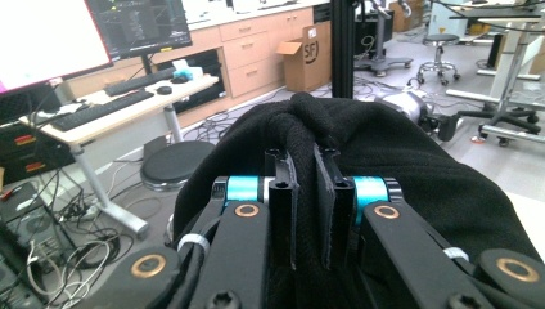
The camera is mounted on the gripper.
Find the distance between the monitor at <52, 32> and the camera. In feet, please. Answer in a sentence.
In this image, the depth of the monitor at <52, 32> is roughly 3.9 feet.
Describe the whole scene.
A black gripper with shiny blue parts is pinching a piece of black fabric in the foreground. Behind it is a cluttered lab or office with desks, screens, a keyboard, stools and many cables on the floor. A cardboard box stands by wooden drawers in the background.
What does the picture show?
A robotic gripper holds up black cloth in a busy workspace with desks, screens and stools.
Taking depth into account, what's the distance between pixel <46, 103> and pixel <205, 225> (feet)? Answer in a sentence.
The real-world distance between pixel <46, 103> and pixel <205, 225> is approximately 5.4 feet.
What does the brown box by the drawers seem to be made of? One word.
Cardboard
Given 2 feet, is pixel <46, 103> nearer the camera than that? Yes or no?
No
